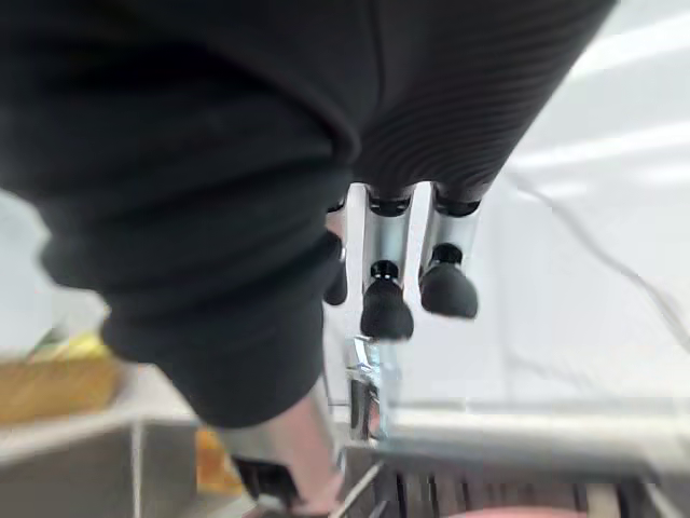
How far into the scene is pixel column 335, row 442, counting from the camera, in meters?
0.087m
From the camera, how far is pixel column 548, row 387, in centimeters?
39.4cm
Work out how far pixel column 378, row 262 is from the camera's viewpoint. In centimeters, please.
13.5cm
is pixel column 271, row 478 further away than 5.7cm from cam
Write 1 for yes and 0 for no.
1
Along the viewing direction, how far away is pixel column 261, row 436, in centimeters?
6.8cm
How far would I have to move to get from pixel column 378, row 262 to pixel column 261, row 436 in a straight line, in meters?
0.084m
